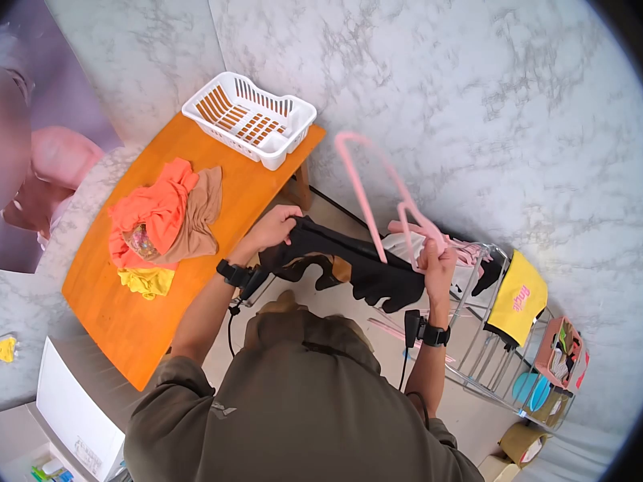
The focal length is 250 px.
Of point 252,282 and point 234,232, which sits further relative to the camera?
point 234,232

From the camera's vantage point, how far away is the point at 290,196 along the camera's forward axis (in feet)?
4.587

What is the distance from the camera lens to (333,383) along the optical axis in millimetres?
268

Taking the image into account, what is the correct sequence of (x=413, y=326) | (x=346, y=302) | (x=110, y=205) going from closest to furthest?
1. (x=413, y=326)
2. (x=110, y=205)
3. (x=346, y=302)

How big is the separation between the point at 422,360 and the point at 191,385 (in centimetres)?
38.6

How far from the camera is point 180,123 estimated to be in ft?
2.559

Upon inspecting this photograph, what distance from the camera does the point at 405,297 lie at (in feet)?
1.761

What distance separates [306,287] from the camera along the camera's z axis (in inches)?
55.99

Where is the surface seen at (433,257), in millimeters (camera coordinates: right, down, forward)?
(182, 26, 373)

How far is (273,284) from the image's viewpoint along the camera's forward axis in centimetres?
139.7

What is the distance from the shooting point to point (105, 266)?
2.059 ft

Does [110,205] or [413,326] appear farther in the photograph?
[110,205]

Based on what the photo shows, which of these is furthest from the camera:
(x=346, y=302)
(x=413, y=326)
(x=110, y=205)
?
(x=346, y=302)

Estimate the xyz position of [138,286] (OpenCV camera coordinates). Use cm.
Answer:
(-56.5, 13.8, 60.6)

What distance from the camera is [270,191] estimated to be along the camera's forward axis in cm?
79.9

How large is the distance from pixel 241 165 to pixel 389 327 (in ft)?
2.400

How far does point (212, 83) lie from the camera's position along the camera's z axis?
0.692 m

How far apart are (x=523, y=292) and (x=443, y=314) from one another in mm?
620

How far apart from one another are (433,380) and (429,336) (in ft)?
0.275

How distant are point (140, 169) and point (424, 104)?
38.76 inches

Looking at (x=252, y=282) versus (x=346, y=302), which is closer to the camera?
(x=252, y=282)

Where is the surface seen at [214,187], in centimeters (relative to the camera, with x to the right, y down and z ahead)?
(-34.8, -18.0, 74.6)

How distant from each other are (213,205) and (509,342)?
1.154 metres
